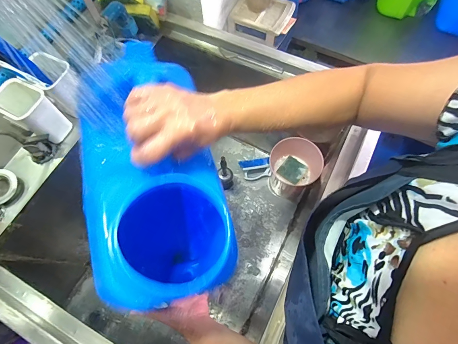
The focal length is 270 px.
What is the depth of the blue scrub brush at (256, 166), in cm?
93.1
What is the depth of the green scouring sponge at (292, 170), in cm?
85.6
